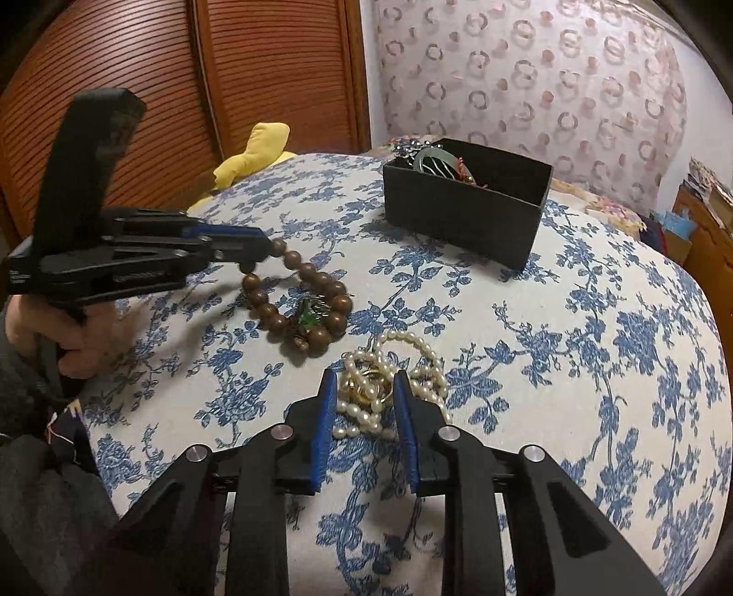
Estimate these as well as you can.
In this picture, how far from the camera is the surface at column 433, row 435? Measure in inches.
3.1

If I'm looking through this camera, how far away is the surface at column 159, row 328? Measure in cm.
18.3

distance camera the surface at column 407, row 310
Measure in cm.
17.5

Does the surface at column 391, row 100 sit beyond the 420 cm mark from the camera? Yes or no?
No

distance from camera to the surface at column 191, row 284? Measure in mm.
218

